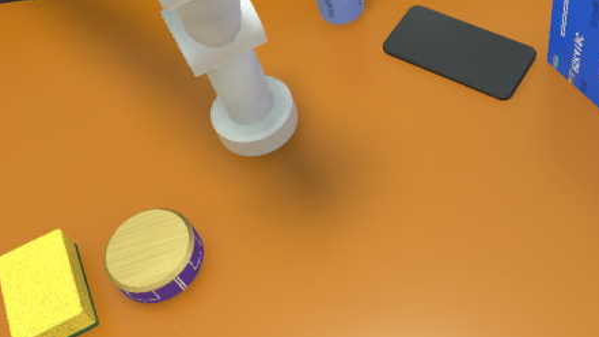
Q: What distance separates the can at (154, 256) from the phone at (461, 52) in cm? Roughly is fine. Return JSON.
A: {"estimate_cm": 38}
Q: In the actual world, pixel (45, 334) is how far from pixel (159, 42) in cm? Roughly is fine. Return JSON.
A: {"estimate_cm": 36}
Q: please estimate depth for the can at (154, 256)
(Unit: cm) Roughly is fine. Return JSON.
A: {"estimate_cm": 71}
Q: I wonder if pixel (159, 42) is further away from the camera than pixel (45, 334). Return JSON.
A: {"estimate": true}
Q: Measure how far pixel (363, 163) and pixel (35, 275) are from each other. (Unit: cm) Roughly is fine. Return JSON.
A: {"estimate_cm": 32}
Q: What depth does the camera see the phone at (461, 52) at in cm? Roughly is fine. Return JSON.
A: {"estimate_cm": 79}
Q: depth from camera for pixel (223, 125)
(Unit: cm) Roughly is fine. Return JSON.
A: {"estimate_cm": 77}
